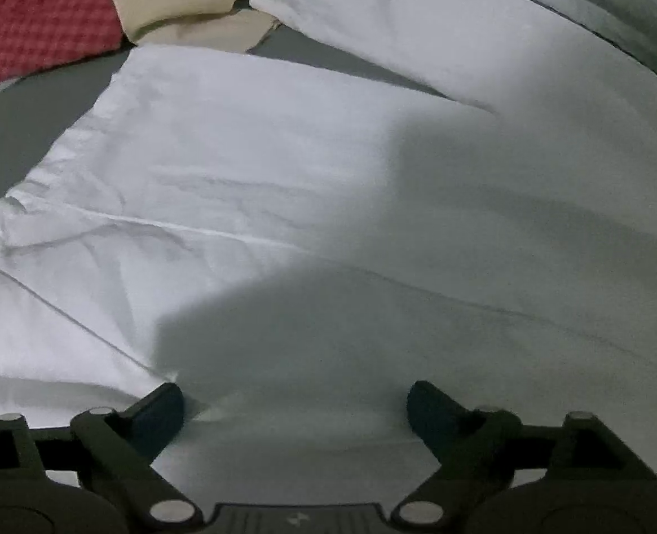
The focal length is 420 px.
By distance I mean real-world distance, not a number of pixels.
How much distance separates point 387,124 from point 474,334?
13.2 cm

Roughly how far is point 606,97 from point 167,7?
1.196 ft

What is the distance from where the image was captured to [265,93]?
24.8 cm

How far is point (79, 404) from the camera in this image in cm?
14.2

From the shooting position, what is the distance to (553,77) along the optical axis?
281mm

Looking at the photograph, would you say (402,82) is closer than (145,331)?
No

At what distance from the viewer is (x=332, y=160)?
221 mm

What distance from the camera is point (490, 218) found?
0.679ft

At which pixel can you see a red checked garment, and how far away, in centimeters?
[38,4], 25.2 centimeters

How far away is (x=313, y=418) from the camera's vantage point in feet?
0.498

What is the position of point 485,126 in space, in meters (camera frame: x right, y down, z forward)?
(0.099, -0.089, 0.244)

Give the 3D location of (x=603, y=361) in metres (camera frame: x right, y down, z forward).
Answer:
(0.135, 0.043, 0.170)

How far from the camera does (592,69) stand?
297mm

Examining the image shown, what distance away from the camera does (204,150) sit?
8.69 inches

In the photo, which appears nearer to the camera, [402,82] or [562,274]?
[562,274]

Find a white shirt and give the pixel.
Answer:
(196,196)

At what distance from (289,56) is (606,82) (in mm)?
276

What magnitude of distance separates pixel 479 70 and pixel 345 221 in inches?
7.06
